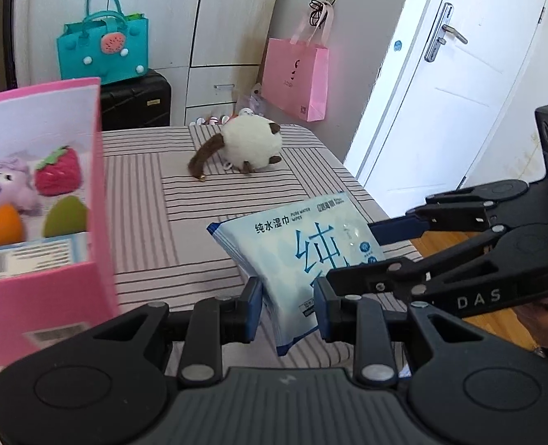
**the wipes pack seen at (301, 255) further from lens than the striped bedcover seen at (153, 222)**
no

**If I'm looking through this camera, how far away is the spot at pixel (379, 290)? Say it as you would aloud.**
one hundred sixty-three millimetres

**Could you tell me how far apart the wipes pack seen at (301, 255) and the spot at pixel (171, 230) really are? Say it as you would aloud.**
one hundred seventy-five millimetres

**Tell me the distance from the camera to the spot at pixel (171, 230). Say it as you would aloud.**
three hundred six millimetres

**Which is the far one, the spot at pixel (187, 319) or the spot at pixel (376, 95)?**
the spot at pixel (376, 95)

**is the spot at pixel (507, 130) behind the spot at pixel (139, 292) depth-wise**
yes

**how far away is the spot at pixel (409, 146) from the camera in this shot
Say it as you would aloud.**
one thousand sixty-five millimetres

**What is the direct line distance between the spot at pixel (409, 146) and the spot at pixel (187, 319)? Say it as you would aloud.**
one thousand one hundred fifty-nine millimetres

